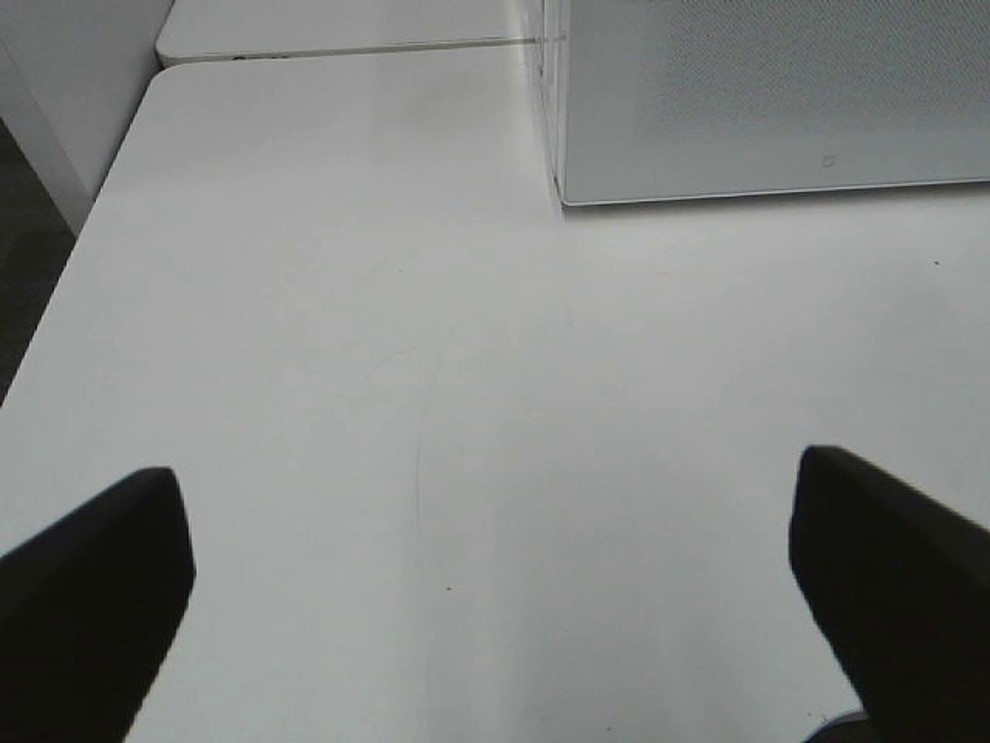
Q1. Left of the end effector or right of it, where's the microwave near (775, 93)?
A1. Right.

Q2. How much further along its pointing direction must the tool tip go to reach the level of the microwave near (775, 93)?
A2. 383 mm.

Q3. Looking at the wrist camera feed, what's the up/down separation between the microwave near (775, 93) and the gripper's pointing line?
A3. Up 45 mm.

